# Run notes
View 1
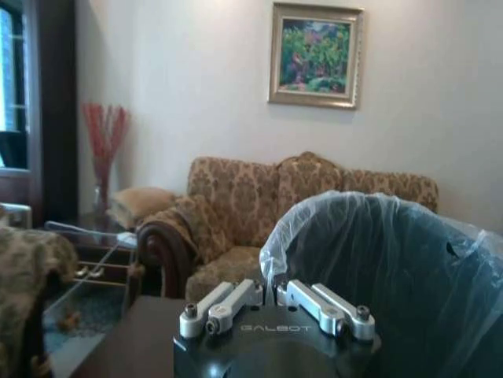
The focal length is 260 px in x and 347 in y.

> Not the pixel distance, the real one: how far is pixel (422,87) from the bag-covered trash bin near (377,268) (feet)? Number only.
8.5
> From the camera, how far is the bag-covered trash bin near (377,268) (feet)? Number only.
0.9
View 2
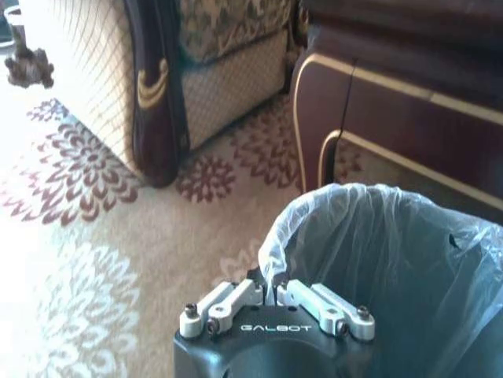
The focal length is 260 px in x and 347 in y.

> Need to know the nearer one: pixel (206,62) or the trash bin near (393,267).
trash bin near (393,267)
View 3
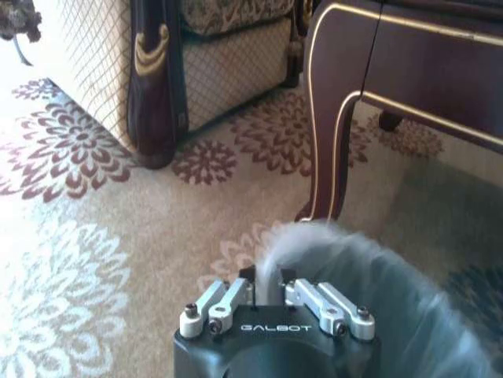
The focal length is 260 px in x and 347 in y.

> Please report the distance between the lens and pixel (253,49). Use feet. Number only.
3.2
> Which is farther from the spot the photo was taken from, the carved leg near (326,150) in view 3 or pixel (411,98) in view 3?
carved leg near (326,150) in view 3
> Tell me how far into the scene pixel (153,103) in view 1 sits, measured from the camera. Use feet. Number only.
7.9
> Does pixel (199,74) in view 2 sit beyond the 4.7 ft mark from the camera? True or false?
false
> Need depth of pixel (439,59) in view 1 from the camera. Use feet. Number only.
7.5
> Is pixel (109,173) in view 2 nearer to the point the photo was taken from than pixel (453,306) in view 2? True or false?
false
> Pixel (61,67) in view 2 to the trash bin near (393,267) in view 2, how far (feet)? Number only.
3.8
